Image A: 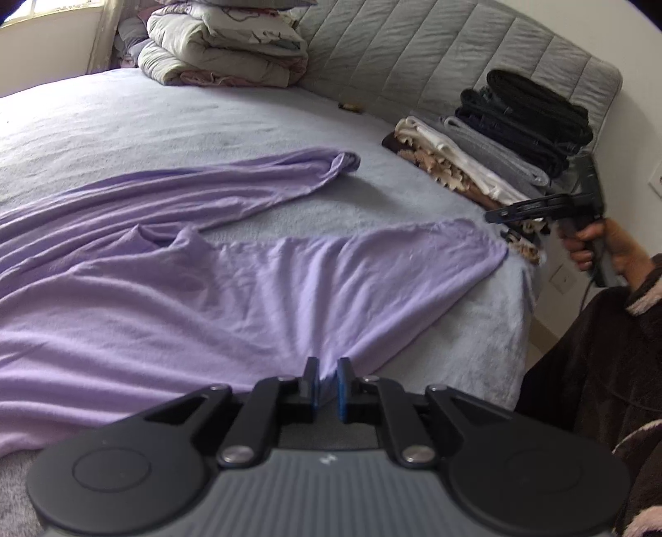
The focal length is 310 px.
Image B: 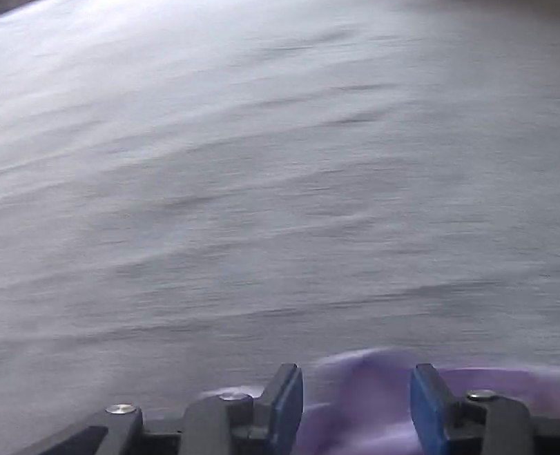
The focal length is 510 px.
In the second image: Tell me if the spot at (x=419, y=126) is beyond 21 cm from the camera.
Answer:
yes
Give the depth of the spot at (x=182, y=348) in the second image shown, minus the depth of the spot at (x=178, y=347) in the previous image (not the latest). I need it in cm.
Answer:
9.3 cm
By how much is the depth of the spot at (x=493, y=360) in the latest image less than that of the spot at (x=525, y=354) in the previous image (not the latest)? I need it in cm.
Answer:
5.4 cm
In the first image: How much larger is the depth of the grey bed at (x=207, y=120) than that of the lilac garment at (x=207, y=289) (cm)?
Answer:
29.2 cm
